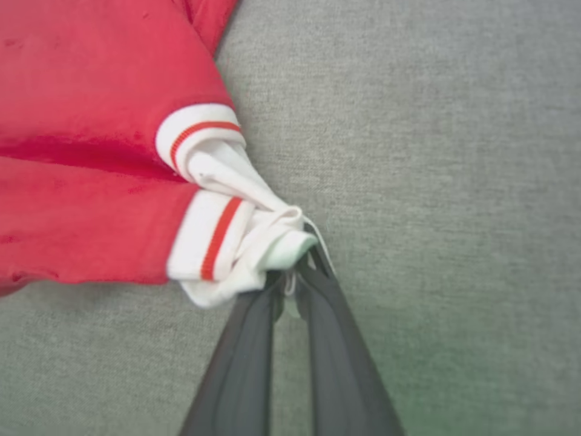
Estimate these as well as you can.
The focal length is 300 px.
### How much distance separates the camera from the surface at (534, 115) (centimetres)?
11.8 centimetres

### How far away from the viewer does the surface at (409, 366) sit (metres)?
0.099 metres

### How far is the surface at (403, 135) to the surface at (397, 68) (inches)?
1.4 inches

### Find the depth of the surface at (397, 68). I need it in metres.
0.134 metres

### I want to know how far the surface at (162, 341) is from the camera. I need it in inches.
4.5 inches

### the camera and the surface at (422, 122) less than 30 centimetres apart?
yes

